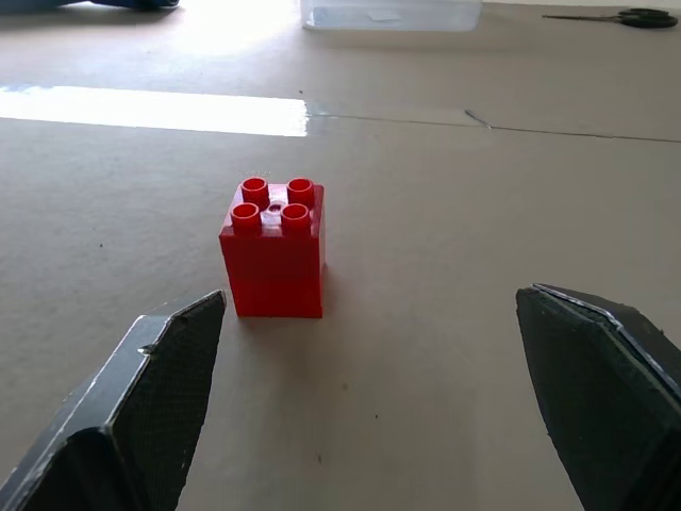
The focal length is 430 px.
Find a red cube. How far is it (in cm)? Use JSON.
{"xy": [273, 250], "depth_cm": 13.6}
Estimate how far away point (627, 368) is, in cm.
6.4
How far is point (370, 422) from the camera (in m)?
0.122
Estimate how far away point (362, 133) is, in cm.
25.8
